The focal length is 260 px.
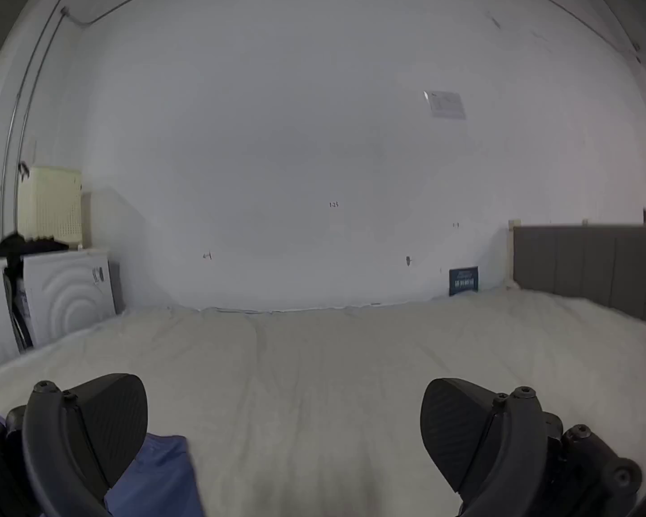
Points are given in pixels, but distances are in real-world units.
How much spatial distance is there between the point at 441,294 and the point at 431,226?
1.128 feet

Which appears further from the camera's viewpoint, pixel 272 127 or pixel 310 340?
pixel 272 127

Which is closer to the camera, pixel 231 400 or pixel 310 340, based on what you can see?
pixel 231 400

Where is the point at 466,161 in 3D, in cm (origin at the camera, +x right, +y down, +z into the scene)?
(76.7, -49.5, 116.2)

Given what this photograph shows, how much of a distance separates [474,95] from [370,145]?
0.76 meters

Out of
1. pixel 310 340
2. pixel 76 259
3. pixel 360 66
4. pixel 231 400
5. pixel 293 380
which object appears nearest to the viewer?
pixel 231 400

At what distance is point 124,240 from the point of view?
1188 mm

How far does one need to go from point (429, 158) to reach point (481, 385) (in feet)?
3.49

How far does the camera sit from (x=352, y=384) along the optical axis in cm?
50.2

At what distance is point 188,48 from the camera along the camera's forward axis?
1.06 m

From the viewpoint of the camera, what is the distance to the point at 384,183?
1.17m

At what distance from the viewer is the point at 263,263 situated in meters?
1.20

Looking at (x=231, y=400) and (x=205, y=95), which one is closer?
(x=231, y=400)

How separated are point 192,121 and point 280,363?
1269 millimetres

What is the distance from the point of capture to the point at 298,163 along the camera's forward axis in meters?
1.16

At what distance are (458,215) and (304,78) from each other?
104.9 cm

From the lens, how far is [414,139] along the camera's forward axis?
1.15 metres

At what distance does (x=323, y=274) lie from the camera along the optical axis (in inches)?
47.35

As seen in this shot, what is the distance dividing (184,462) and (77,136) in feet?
6.94

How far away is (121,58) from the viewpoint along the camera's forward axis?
1041mm

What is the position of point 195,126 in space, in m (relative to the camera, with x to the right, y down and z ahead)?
(-0.658, -0.710, 1.125)

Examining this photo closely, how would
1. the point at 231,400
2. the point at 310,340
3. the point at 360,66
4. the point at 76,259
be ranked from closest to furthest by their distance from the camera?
the point at 231,400
the point at 310,340
the point at 76,259
the point at 360,66

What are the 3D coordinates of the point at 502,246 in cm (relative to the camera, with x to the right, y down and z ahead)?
(99.0, -6.0, 119.9)
